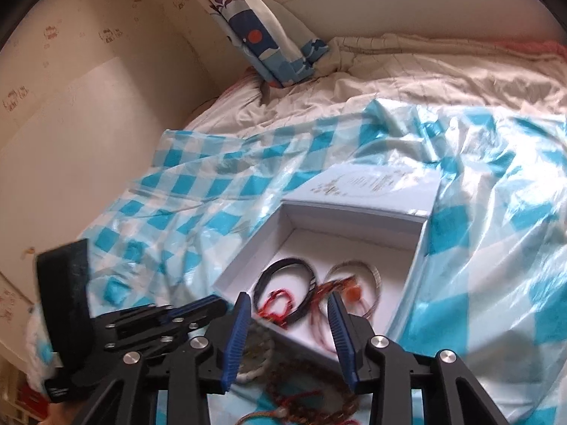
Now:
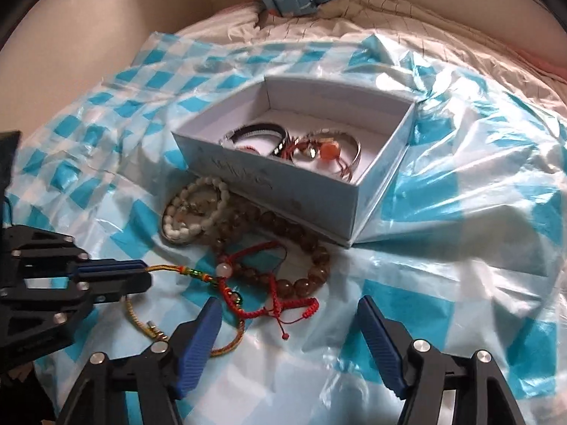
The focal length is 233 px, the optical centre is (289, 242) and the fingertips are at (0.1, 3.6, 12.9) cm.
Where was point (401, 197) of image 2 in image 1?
[415, 337]
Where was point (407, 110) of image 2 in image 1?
[421, 230]
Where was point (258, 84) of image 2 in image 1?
[277, 210]
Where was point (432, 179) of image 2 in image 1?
[445, 309]
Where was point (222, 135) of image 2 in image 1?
[255, 279]
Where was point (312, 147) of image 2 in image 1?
[337, 290]
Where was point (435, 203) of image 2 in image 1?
[446, 339]
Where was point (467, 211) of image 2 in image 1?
[473, 345]
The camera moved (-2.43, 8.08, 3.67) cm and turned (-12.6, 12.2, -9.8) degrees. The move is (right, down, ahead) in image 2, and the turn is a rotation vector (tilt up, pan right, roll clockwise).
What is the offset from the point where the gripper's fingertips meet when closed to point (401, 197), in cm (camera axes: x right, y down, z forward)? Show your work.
In image 1: (415, 337)
Lens distortion: too large to triangulate
Estimated depth ≈ 14.7 cm
Right of the camera ≈ 7.9 cm
Down from the camera ≈ -3.2 cm
From the fingertips = (right, down, depth) - fingertips = (7.9, -3.2, 14.7) - (0.1, 3.6, 12.9) = (7.8, -6.8, 1.8) cm
Would the fingertips close on that exact spot? no
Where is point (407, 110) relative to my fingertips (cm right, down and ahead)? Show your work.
In image 1: (421, 230)
Lens distortion: too large to triangulate
Estimated depth ≈ 16.4 cm
Right of the camera ≈ 10.7 cm
Down from the camera ≈ -11.9 cm
From the fingertips = (right, down, depth) - fingertips = (10.7, -11.9, 16.4) - (0.1, 3.6, 12.9) = (10.6, -15.5, 3.5) cm
Would the fingertips close on that exact spot? no
